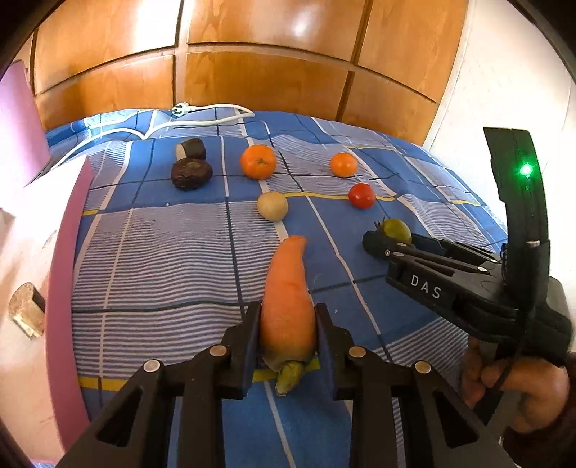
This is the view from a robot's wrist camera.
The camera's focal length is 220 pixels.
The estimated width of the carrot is 2.7 cm.
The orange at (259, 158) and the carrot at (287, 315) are 16.9 cm apart.
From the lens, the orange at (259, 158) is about 21.2 cm away.
